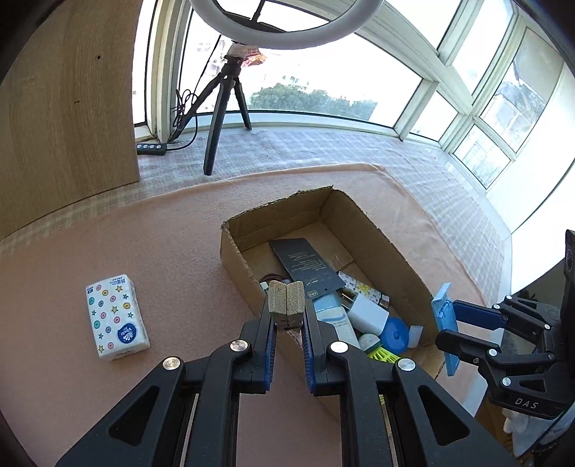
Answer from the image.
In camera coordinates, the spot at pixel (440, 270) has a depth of 0.365 m.
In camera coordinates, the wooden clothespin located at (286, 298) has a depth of 0.108 m.
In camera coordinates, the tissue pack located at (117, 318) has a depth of 0.149 m.
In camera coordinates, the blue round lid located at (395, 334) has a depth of 0.231 m.
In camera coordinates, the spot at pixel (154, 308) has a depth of 0.192 m.
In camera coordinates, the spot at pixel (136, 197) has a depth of 0.262 m.
